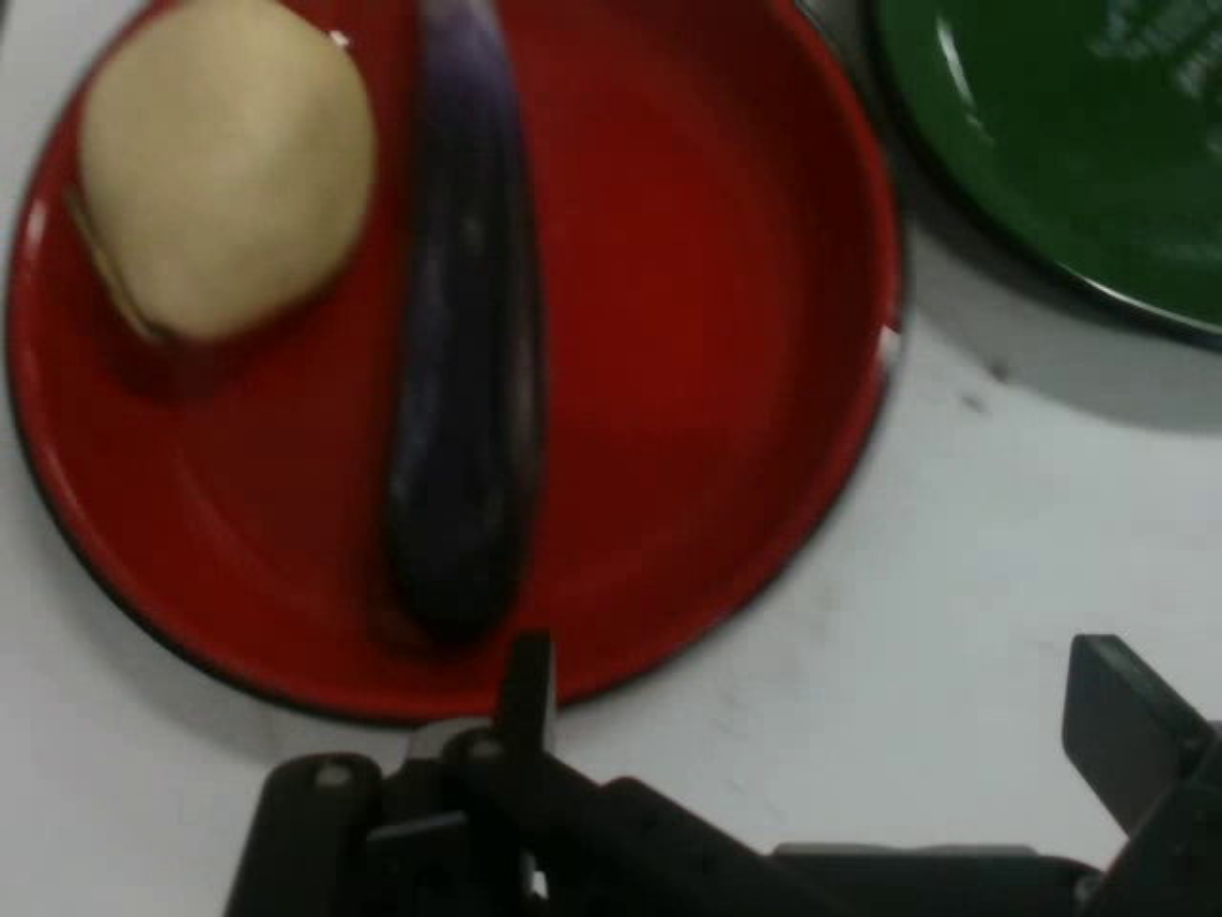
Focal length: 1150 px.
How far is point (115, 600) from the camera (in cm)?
30.3
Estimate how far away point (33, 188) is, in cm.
32.1
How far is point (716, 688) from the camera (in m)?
0.308
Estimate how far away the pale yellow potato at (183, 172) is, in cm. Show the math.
Real size ≈ 7.7 cm
Endpoints: (79, 172), (377, 172)
Apparent size = 377 - 79 = 298 px
Distance = focal length × real size / apparent size = 1150 × 7.7 / 298 = 29.7 cm
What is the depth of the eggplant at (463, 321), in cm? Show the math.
Real size ≈ 3.7 cm
Endpoints: (406, 318), (545, 327)
Apparent size = √((545 - 406)² + (327 - 318)²) = 139 px
Distance = focal length × real size / apparent size = 1150 × 3.7 / 139 = 30.6 cm
